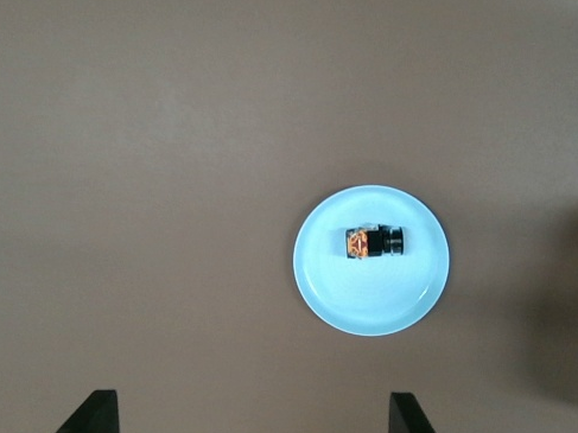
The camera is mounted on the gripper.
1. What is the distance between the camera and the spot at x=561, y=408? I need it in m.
0.562 meters.
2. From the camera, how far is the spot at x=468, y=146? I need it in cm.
54.5 centimeters.
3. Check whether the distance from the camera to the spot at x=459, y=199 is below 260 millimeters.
No.
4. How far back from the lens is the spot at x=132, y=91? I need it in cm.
58.2 centimeters.
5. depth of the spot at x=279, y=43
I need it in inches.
21.9 inches.
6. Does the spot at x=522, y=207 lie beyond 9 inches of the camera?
Yes.
